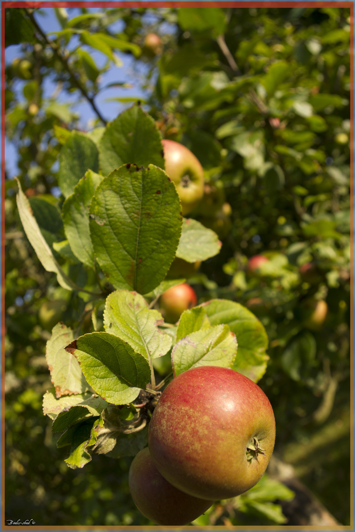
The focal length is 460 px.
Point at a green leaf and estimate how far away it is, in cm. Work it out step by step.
Pixel: (135, 226)
Endpoints: (134, 289), (136, 166)
Apparent span = sqrt((136 - 134)**2 + (289 - 166)**2) = 123 px
True span ~ 7.6 cm
Depth = focal length * true span / apparent span = 460 * 7.6 / 123 = 28.4 cm
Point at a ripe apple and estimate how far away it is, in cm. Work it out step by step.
Pixel: (212, 433)
Endpoints: (211, 499), (213, 366)
Apparent span = sqrt((213 - 211)**2 + (499 - 366)**2) = 133 px
True span ~ 6.9 cm
Depth = focal length * true span / apparent span = 460 * 6.9 / 133 = 23.9 cm
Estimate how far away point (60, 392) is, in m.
0.273
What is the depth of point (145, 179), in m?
0.276
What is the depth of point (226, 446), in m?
0.230
